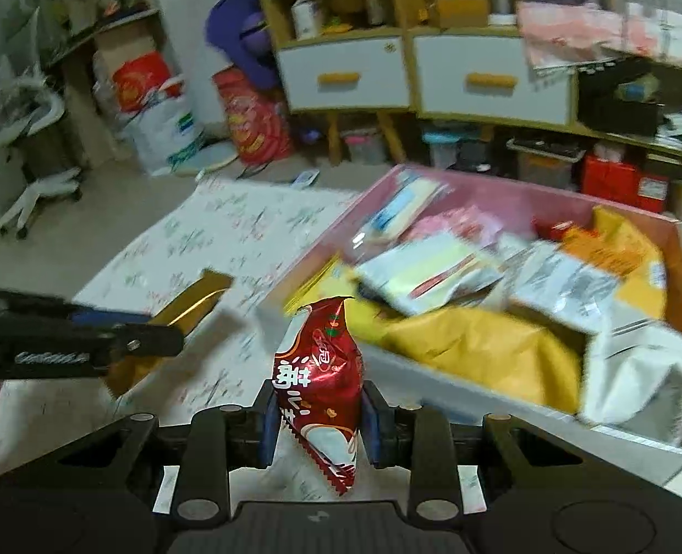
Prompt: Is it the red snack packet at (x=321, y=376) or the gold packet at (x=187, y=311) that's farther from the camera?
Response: the gold packet

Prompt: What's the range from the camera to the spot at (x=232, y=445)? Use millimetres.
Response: 87 millimetres

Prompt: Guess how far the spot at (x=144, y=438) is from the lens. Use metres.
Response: 0.074 metres

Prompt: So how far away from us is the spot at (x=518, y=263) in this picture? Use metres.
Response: 0.224 metres

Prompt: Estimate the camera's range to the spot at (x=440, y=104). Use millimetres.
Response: 908 millimetres

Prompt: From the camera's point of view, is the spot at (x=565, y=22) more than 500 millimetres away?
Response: yep

